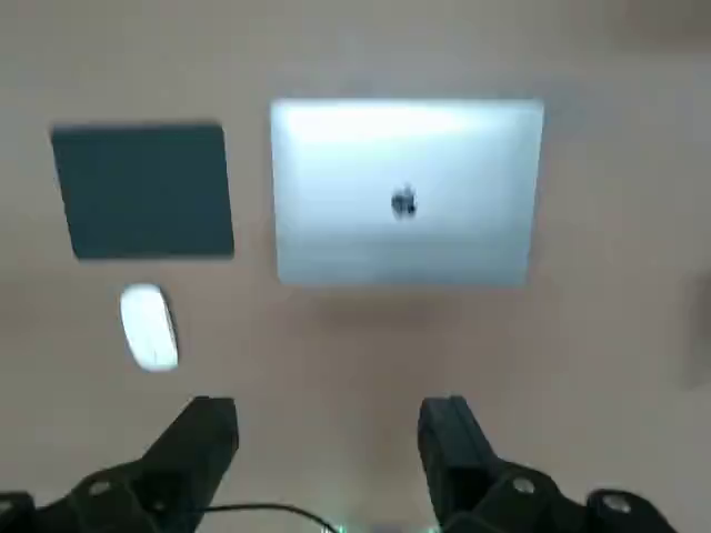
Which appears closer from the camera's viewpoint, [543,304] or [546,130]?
[546,130]

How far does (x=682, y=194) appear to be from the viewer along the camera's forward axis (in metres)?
0.500

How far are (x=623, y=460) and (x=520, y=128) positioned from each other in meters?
0.482

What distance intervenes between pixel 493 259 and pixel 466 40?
9.77 inches

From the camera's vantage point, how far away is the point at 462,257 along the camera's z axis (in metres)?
0.522

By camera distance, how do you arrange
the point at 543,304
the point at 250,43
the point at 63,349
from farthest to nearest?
the point at 63,349
the point at 543,304
the point at 250,43

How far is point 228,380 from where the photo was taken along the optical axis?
1.904ft

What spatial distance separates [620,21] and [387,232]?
13.23 inches

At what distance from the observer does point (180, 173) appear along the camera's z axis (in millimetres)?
509

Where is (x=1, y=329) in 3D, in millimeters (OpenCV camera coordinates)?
(-479, 78, 571)

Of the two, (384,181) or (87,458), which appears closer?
(384,181)

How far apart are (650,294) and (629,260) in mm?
55

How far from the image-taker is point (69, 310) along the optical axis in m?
0.560

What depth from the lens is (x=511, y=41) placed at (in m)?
0.464

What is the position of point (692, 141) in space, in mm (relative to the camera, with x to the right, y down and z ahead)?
(379, -147, 484)

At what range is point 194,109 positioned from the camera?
19.33 inches

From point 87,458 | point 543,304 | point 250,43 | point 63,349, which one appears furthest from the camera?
point 87,458

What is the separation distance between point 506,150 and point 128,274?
0.486 meters

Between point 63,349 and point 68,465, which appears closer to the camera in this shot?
point 63,349

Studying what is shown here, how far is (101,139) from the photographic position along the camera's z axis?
50.2 cm

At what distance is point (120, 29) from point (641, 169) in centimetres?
61.1

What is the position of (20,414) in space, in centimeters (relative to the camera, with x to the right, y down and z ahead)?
(-48.1, 20.4, 60.6)

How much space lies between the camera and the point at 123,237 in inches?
20.92
